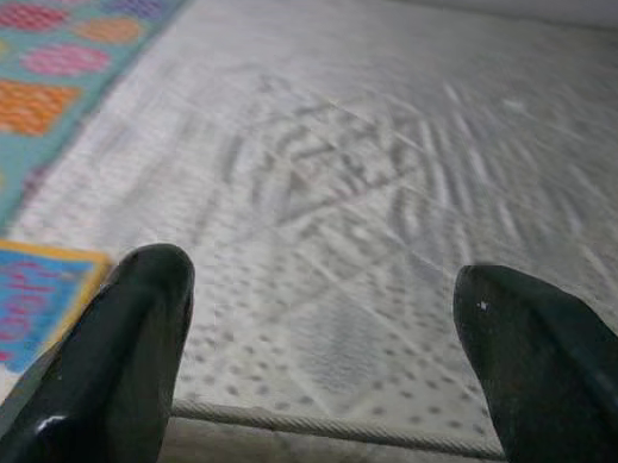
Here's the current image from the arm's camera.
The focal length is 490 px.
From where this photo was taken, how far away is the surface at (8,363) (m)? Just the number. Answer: 0.327
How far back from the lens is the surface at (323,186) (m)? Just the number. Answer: 0.564
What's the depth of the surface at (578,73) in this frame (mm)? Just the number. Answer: 1033
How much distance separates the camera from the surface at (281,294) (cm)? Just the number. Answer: 42.3
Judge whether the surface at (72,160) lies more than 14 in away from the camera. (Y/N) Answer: Y
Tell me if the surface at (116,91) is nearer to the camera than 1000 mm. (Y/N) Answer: Y
